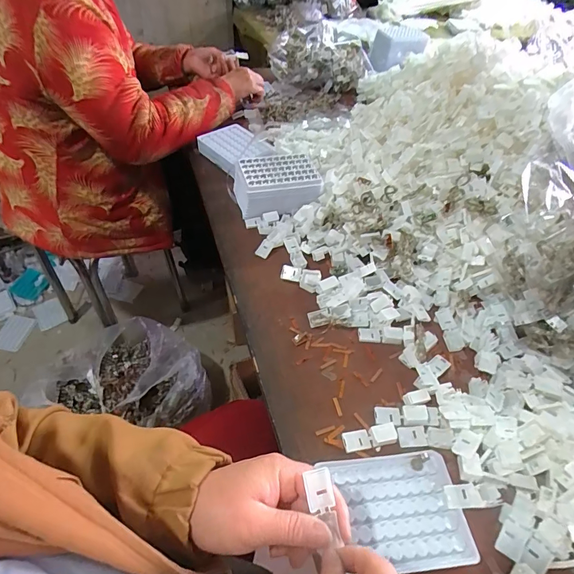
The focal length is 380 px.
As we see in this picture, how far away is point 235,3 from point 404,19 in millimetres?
720

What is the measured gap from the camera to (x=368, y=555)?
9.50 inches

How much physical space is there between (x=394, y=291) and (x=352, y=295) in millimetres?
68

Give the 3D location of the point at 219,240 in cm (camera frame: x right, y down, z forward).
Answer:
(-10.8, -7.4, 60.7)

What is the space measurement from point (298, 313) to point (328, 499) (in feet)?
0.843

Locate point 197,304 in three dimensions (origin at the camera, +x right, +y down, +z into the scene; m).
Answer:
(-0.342, 0.067, 1.465)

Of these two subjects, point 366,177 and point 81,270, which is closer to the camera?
point 366,177

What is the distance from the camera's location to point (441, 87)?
30.27 inches

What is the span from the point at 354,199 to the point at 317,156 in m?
0.180

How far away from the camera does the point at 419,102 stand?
2.426 ft

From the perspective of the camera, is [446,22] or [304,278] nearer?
[304,278]

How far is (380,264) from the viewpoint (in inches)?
21.67

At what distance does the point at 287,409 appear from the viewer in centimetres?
41.8

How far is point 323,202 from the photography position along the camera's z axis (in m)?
0.636

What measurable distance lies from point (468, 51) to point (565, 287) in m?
0.590

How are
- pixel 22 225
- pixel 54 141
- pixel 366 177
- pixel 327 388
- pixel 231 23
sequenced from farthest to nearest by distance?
pixel 231 23 → pixel 22 225 → pixel 54 141 → pixel 366 177 → pixel 327 388

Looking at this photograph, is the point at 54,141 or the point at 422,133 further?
the point at 54,141

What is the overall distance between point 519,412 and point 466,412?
5.8 cm

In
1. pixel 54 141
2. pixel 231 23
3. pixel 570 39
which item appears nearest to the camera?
pixel 54 141

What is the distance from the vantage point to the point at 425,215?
616 mm

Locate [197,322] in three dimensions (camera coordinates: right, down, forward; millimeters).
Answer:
(-330, 133, 1416)

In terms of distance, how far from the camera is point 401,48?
114.5 centimetres

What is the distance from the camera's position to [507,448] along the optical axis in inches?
14.78
